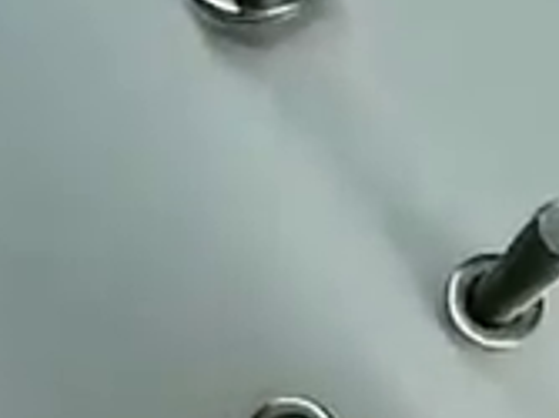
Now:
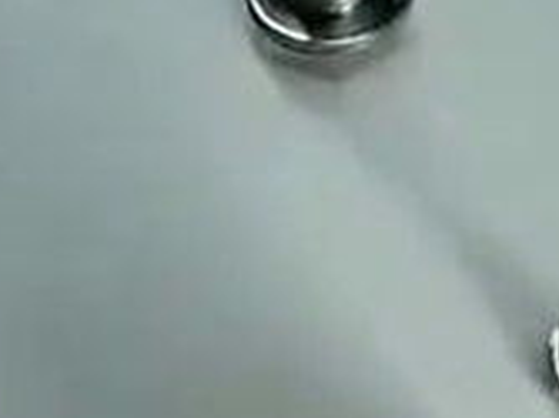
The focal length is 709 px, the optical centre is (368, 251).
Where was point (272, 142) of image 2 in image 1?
[206, 104]
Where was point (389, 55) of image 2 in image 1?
[314, 22]
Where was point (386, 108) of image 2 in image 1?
[310, 73]
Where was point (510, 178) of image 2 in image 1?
[422, 137]
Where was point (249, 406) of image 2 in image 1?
[179, 342]
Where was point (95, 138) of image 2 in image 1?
[48, 102]
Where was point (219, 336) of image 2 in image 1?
[154, 279]
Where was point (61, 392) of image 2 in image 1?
[15, 332]
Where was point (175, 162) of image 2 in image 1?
[119, 122]
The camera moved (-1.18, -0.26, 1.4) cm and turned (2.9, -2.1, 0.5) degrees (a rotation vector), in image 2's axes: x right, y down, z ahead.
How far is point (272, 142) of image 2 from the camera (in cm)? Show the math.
Match in image 1: (206, 104)
Lens distortion: too large to triangulate
Estimated depth ≈ 14.8 cm
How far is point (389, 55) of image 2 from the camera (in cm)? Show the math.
Match in image 1: (314, 22)
Lens distortion: too large to triangulate
Estimated depth ≈ 15.4 cm
